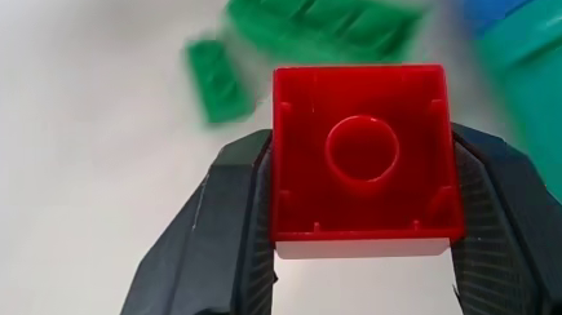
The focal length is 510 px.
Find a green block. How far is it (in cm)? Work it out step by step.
Location: (226, 101)
Edges: (196, 88), (236, 72)
Size in the image = sqrt((236 - 196)^2 + (88 - 72)^2) = 43 px
Real size: about 1.6 cm
Depth = focal length * real size / size in the image = 510 * 1.6 / 43 = 19.0 cm
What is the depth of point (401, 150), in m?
0.089
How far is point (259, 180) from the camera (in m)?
0.076
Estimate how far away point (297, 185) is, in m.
0.086
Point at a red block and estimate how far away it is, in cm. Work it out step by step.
Location: (363, 150)
Edges: (273, 154), (453, 152)
Size in the image = sqrt((453 - 273)^2 + (154 - 152)^2) = 180 px
Real size: about 3.0 cm
Depth = focal length * real size / size in the image = 510 * 3.0 / 180 = 8.5 cm
